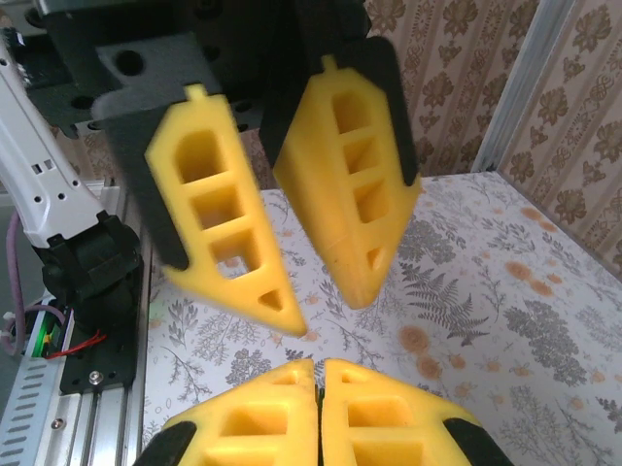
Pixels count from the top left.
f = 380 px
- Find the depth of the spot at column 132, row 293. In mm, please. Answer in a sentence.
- From the look of it, the spot at column 132, row 293 is 480 mm from the camera.
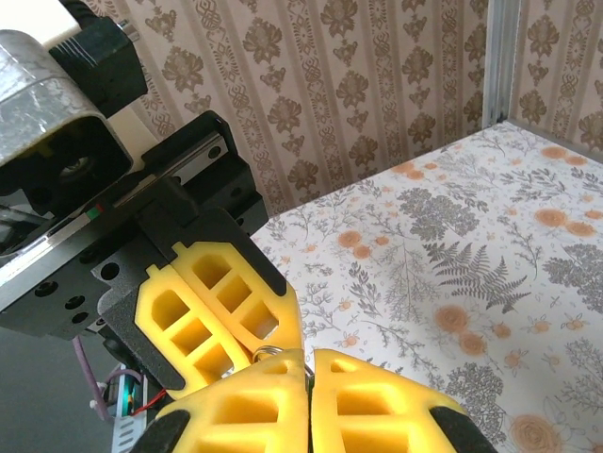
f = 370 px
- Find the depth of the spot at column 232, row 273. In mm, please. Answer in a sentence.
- From the look of it, the spot at column 232, row 273 is 125 mm from the camera.
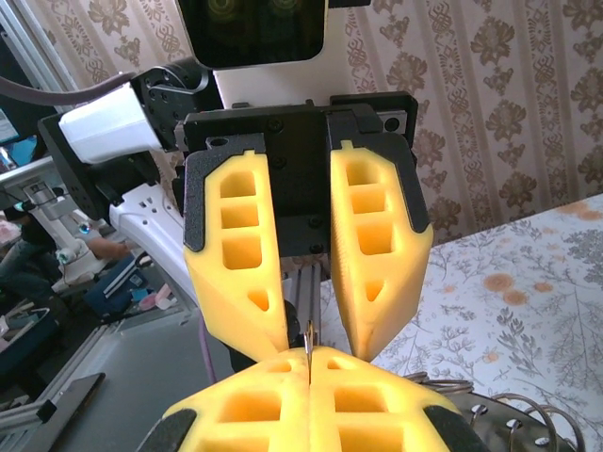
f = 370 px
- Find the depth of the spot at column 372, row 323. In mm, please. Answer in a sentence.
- From the look of it, the spot at column 372, row 323 is 91 mm from the camera.
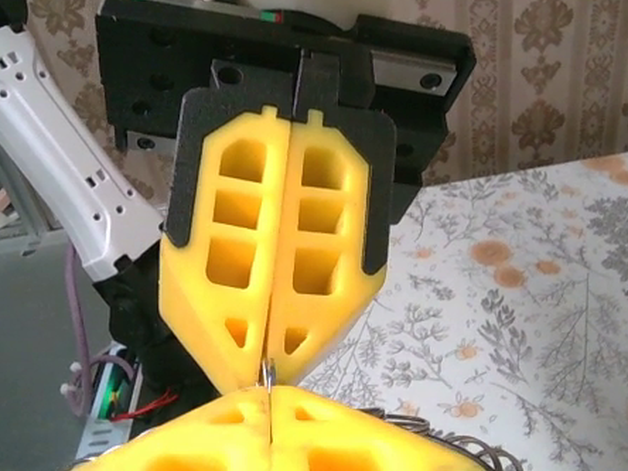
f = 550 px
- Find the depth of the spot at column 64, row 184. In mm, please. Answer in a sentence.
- From the look of it, the spot at column 64, row 184 is 391 mm from the camera.
